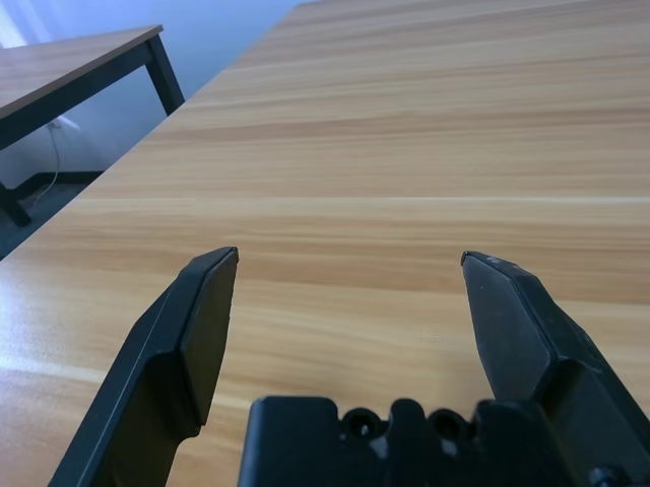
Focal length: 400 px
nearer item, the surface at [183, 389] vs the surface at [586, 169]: The surface at [183, 389]
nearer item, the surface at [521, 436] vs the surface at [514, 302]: The surface at [521, 436]
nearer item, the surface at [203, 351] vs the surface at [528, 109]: The surface at [203, 351]
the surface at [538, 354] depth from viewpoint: 7.9cm
